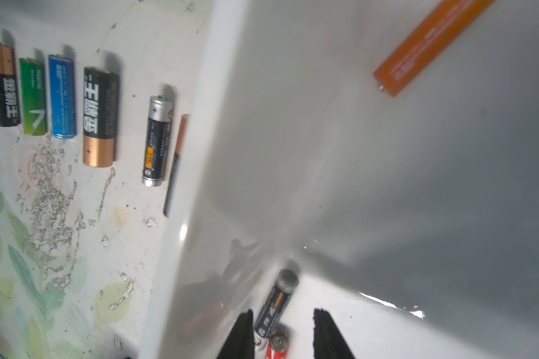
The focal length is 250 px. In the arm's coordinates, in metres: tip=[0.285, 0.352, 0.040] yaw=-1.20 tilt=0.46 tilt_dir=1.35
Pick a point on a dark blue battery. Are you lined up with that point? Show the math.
Dark blue battery: pixel (62, 88)
Going straight down, the gripper lands at: (294, 290)
Error right in the picture ≈ -0.147 m
Error up in the picture ≈ 0.086 m
Picture right, in the arm's axes = (cos(yaw), sin(yaw)) = (cos(-1.20), sin(-1.20)) = (0.362, -0.932)
Picture up, in the arm's axes = (-sin(yaw), cos(yaw)) = (0.932, 0.362)
Move = error right × picture right + error up × picture up = -0.147 × (0.362, -0.932) + 0.086 × (0.932, 0.362) = (0.027, 0.168) m
New position = tip + move = (0.285, 0.352) + (0.027, 0.168) = (0.312, 0.520) m
Distance to move = √(0.027² + 0.168²) = 0.170 m
Lined up (within 0.02 m)? 0.170 ≥ 0.02, so no
